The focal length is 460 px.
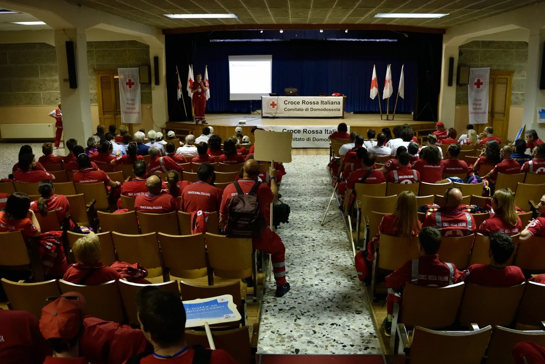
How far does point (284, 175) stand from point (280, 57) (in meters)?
9.67

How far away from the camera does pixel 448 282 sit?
309 cm

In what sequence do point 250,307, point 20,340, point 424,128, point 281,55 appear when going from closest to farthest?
point 20,340, point 250,307, point 424,128, point 281,55

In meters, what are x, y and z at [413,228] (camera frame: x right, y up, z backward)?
(1.22, -0.41, -3.93)

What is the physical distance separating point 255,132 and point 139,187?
1.53m

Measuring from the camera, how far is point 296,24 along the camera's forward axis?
13.8 m

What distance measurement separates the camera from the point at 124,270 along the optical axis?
136 inches

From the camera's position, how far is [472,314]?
9.90ft

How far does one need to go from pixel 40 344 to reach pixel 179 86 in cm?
1362

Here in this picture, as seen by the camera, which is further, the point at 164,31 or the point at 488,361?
the point at 164,31

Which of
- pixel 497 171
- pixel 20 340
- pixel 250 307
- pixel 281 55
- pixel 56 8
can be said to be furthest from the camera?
pixel 281 55

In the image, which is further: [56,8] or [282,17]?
[282,17]

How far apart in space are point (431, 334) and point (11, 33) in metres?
16.2

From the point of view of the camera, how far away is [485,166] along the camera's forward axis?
7005 millimetres

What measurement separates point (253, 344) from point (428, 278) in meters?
1.27

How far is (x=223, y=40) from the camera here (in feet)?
56.3

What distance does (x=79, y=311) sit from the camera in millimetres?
2110

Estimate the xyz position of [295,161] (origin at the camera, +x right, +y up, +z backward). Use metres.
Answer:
(0.58, 0.51, -11.40)

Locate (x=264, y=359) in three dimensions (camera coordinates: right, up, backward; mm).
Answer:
(-54, -1303, -3376)

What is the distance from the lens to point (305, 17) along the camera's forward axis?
11821 mm

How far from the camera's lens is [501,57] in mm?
14900

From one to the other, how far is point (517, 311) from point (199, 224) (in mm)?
2846

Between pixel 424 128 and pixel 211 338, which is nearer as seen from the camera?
pixel 211 338
